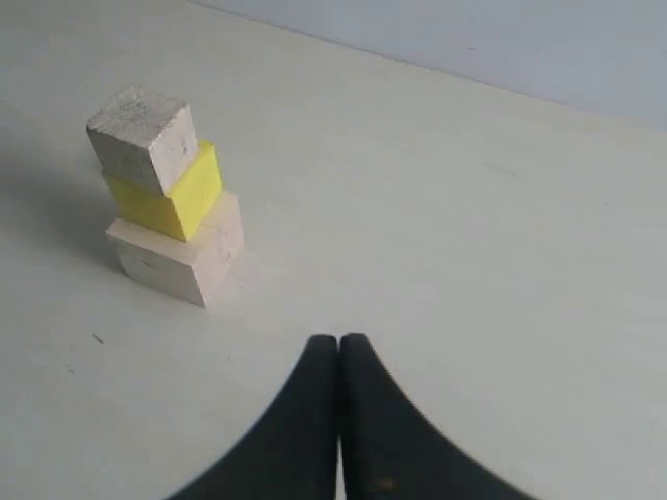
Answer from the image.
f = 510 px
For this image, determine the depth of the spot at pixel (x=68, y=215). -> Roughly 21.2 inches.
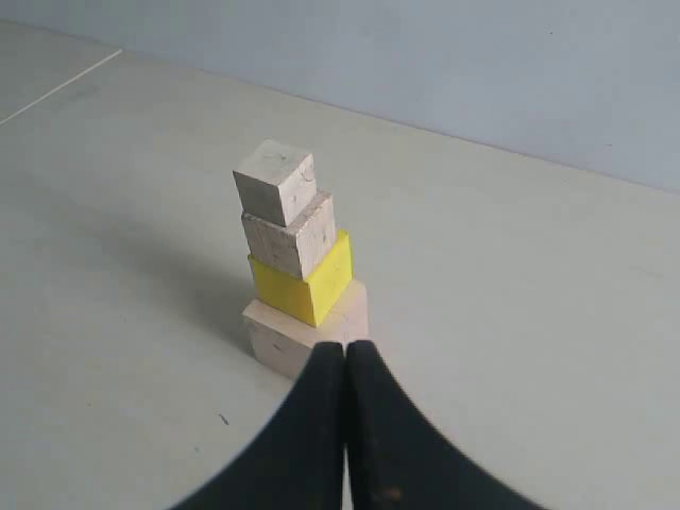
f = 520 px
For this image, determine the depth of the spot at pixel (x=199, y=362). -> Roughly 20.5 inches.
